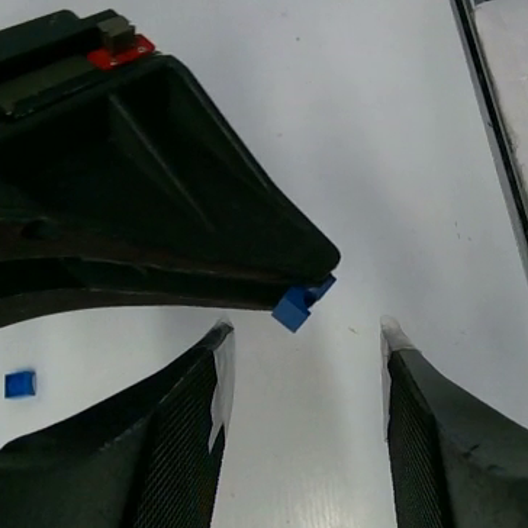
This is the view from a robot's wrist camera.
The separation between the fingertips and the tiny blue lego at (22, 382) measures 300 millimeters.
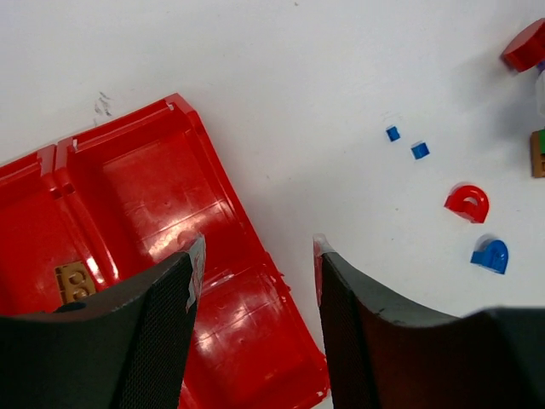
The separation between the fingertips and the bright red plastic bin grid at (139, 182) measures 234 millimeters.
